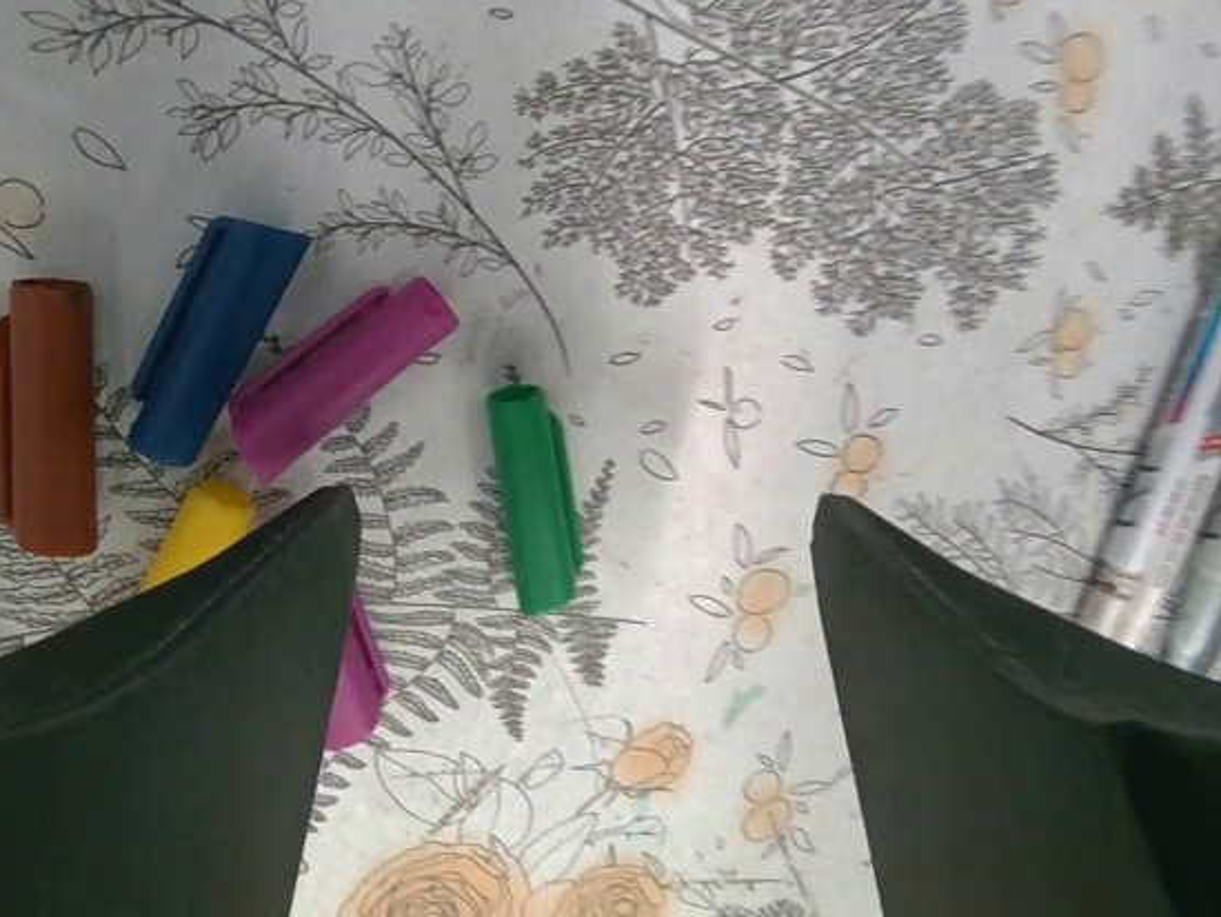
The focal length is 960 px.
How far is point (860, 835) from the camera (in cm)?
23.8
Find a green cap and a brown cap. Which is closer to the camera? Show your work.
Green cap: pixel (527, 429), depth ≈ 16.8 cm
Brown cap: pixel (43, 334), depth ≈ 13.8 cm
Compare the depths: 13.8 < 16.8
Answer: brown cap
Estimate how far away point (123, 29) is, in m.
0.14
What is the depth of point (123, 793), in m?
0.07
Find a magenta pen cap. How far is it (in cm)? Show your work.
Pixel: (356, 351)
Edges: (239, 447), (436, 291)
Apparent span = √((436 − 239)² + (447 − 291)²) = 251 px
Physical span ≈ 4.0 cm
Depth = focal length × physical span / apparent span = 960 × 4.0 / 251 = 15.3 cm
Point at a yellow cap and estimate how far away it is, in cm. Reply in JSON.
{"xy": [218, 507], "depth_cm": 15.3}
